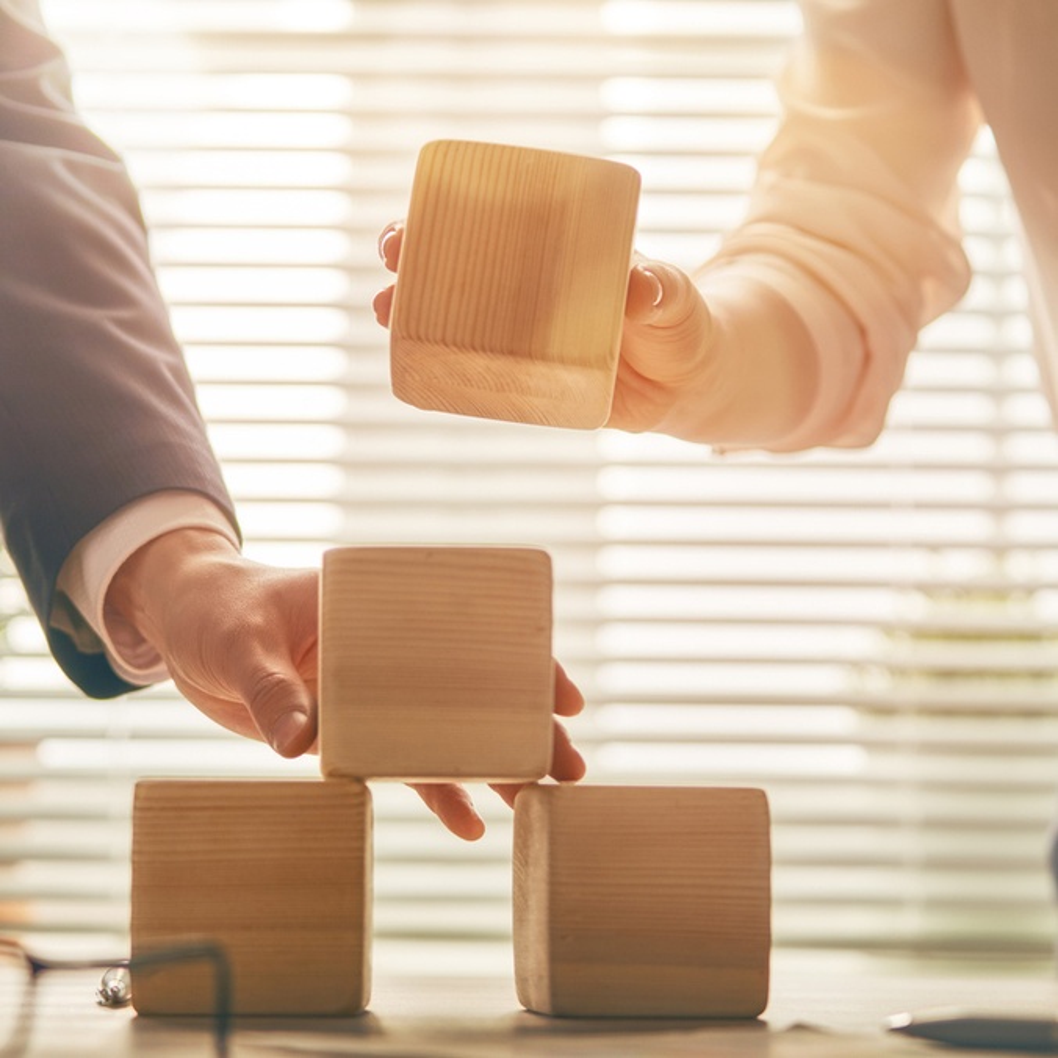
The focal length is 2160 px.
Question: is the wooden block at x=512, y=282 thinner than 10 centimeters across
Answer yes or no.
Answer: yes

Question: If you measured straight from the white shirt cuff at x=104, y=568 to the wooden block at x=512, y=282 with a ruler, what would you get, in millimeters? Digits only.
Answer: 182

